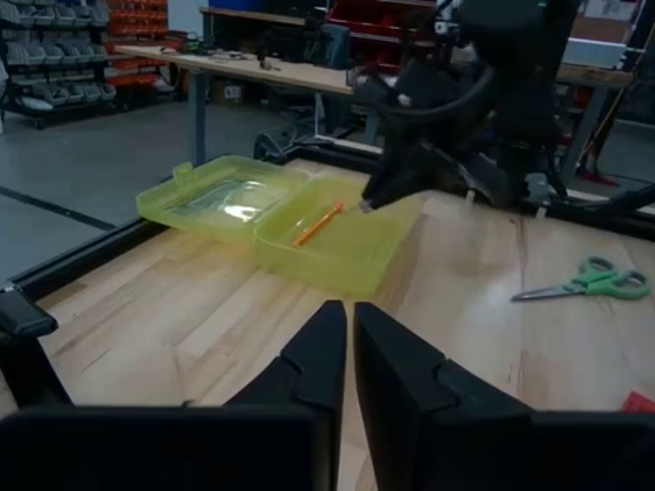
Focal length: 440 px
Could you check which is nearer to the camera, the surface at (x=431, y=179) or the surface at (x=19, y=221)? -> surface at (x=431, y=179)
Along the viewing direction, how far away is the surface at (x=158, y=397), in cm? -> 28.8
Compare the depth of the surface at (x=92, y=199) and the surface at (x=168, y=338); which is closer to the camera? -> surface at (x=168, y=338)
